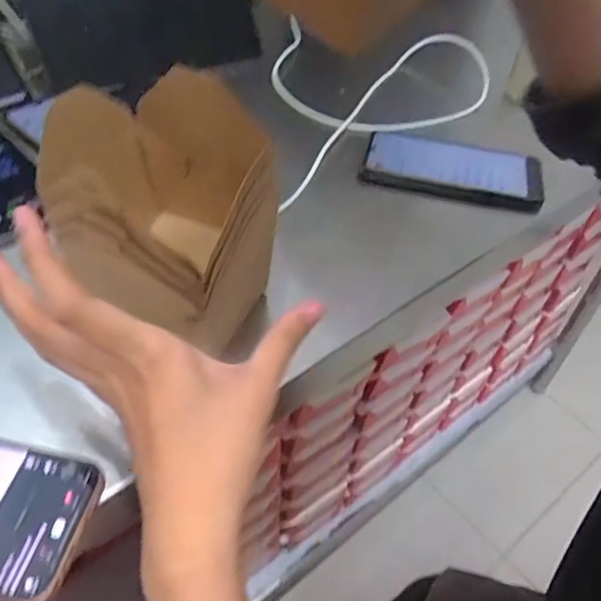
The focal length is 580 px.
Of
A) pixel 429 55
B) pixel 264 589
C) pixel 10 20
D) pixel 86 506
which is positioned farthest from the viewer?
pixel 264 589

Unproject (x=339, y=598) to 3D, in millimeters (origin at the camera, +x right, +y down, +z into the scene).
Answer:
(70, 531, 1031)

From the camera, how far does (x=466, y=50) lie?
28.63 inches

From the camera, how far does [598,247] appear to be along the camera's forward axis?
1010 millimetres

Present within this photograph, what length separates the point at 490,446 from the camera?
124.2cm

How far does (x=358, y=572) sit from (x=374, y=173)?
807 millimetres

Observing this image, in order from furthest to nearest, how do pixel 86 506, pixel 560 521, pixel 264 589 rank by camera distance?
1. pixel 560 521
2. pixel 264 589
3. pixel 86 506

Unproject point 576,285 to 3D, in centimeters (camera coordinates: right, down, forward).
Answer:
(51.5, -2.7, 108.0)

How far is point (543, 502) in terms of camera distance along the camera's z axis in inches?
45.97

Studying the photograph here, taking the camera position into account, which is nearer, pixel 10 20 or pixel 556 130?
pixel 556 130

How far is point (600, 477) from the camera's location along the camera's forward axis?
1204 mm

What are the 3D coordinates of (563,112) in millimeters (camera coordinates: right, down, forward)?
(172, -123, 379)

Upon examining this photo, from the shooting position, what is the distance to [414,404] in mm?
878

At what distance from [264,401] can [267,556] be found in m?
0.708

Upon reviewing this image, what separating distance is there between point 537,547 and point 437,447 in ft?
0.888

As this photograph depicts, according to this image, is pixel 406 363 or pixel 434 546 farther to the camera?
pixel 434 546

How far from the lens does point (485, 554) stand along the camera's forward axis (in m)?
1.108

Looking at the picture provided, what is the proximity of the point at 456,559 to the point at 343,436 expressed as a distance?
1.668 ft

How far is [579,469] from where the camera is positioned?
1.215 metres

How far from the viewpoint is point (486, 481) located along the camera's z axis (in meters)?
1.187

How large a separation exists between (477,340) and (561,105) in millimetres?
575

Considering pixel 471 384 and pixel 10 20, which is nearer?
pixel 10 20

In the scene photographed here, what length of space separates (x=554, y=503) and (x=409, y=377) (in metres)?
0.599
